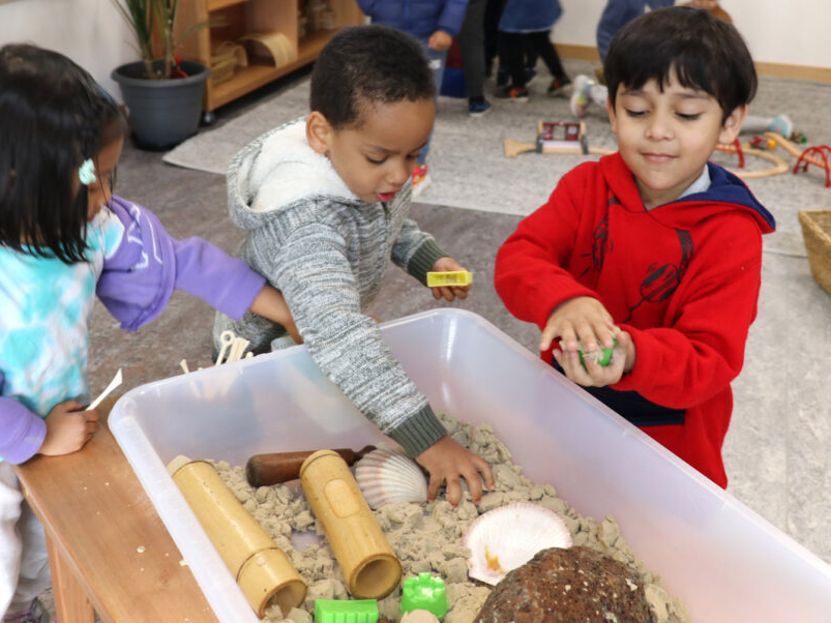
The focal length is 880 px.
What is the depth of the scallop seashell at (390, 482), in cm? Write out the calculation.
Opposite edges: (355, 478), (426, 478)
Real size ≈ 7.3 cm
Size in the image = 426 − 355 = 71 px
Distance from the camera = focal length × real size ÷ size in the image = 880 × 7.3 ÷ 71 = 90.5 cm
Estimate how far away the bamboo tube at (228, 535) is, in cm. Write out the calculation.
Opposite edges: (187, 457), (285, 613)
Real size ≈ 15.7 cm
Size in the image = √((285 − 187)² + (613 − 457)²) = 184 px
Distance from the camera = focal length × real size ÷ size in the image = 880 × 15.7 ÷ 184 = 75.1 cm
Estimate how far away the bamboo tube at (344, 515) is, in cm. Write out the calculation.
Opposite edges: (312, 453), (384, 598)
Real size ≈ 14.6 cm
Size in the image = √((384 − 312)² + (598 − 453)²) = 162 px
Distance from the camera = focal length × real size ÷ size in the image = 880 × 14.6 ÷ 162 = 79.3 cm
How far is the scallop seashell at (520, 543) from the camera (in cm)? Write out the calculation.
Opposite edges: (468, 574), (566, 523)
Real size ≈ 10.7 cm
Size in the image = √((566 − 468)² + (574 − 523)²) = 110 px
Distance from the camera = focal length × real size ÷ size in the image = 880 × 10.7 ÷ 110 = 85.6 cm
